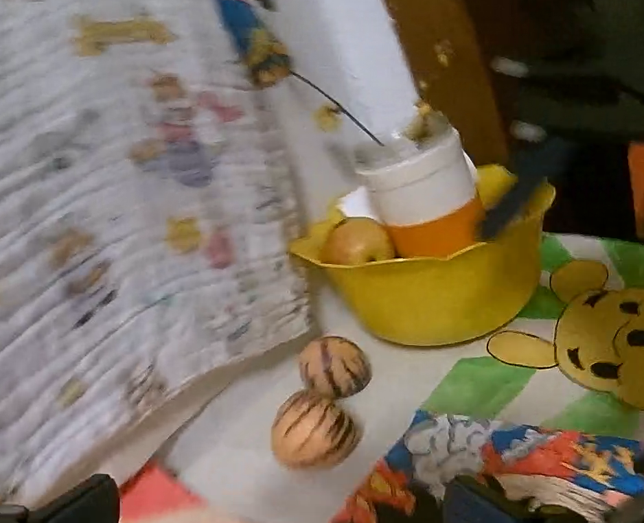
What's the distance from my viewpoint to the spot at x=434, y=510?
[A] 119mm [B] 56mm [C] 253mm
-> C
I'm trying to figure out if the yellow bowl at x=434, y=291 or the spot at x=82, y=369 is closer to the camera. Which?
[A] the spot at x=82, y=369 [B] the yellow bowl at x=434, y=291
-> A
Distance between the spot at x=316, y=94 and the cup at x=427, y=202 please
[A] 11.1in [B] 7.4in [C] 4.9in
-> B
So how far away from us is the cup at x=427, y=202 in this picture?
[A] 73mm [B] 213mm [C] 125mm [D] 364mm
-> D
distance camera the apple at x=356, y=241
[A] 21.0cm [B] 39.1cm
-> B
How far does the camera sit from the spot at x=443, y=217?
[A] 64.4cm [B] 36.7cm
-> B
